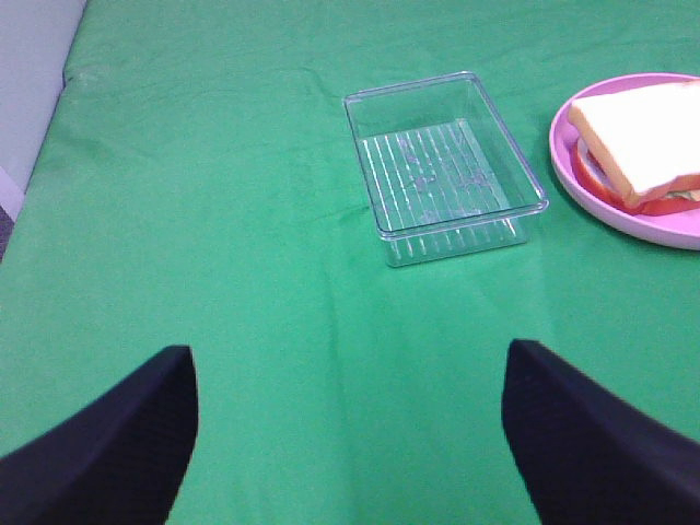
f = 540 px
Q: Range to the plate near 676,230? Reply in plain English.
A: Close to 410 millimeters.
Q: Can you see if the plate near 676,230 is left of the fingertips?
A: No
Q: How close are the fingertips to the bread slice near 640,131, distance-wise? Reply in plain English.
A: 429 millimeters in a straight line.
